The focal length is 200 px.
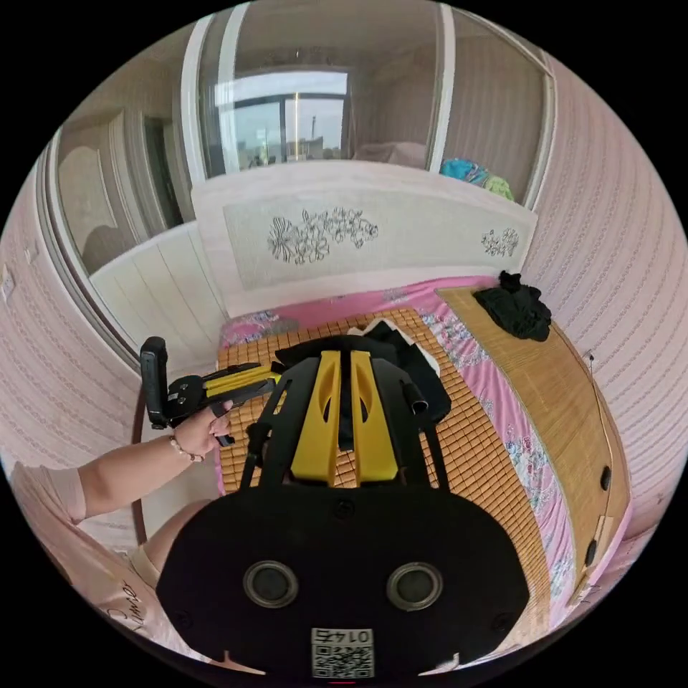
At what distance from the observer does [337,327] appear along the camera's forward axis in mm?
720

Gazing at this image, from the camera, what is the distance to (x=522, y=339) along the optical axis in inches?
29.37

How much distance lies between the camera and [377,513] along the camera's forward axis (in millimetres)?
44

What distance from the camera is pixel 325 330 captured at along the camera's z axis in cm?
70.1

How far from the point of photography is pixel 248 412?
1.535ft

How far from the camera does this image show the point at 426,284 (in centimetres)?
91.1

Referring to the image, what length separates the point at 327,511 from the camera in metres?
0.045
